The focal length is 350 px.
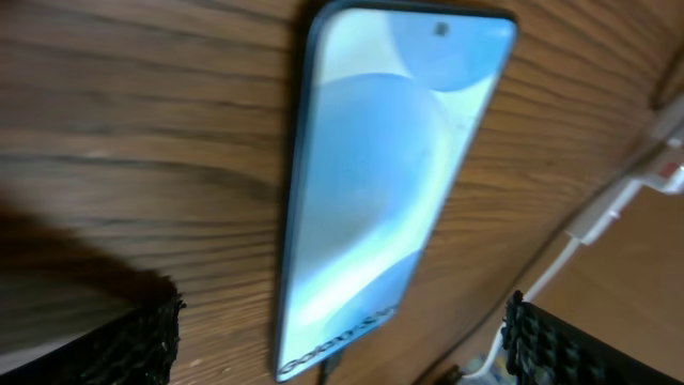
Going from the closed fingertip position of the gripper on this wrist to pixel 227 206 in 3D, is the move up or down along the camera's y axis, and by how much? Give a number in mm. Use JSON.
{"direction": "up", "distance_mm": 30}

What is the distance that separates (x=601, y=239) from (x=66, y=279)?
96.5 centimetres

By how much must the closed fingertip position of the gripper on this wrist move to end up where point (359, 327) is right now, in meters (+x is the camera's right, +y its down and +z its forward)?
(0.009, 0.033, 0.078)

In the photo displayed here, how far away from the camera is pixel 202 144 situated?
0.249 feet

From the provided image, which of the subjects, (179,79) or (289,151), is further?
(289,151)

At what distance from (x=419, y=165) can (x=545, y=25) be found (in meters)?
0.08

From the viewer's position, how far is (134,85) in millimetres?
62

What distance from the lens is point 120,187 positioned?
0.231 feet

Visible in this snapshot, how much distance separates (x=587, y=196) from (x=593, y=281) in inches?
20.75

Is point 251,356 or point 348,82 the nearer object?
point 348,82

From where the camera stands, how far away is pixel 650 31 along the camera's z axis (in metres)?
0.21

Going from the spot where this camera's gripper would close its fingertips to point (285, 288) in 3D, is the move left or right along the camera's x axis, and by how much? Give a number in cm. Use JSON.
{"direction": "left", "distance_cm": 1.8}

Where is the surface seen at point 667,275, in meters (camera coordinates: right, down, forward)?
(0.669, 0.169, 0.708)

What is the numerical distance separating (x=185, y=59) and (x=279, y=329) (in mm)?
103

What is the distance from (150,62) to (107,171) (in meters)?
0.02

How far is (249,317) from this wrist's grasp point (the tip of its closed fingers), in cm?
4.5

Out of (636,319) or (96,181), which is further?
(636,319)

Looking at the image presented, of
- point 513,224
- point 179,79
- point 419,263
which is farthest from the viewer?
point 513,224

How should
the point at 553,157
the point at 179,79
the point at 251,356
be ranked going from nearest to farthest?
the point at 179,79, the point at 251,356, the point at 553,157

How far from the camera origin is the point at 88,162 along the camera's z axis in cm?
6.4

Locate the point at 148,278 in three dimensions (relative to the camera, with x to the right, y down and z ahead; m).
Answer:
(-0.049, 0.022, 0.088)

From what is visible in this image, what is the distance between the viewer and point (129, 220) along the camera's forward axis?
0.249 feet

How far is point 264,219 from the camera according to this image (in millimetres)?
101

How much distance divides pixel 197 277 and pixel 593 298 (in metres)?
0.97

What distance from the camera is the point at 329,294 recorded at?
0.444 ft

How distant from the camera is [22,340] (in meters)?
0.08

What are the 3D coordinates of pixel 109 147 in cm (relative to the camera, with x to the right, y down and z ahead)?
(-4.4, -0.9, 6.5)
